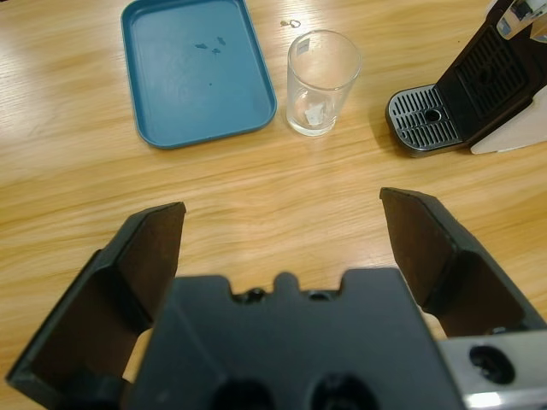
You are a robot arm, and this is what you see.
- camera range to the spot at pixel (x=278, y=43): 35.0 cm
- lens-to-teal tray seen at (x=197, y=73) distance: 33.0 cm
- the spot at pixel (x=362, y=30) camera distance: 36.1 cm
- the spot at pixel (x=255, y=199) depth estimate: 29.6 cm
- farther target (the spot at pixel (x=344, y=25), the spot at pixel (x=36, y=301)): the spot at pixel (x=344, y=25)
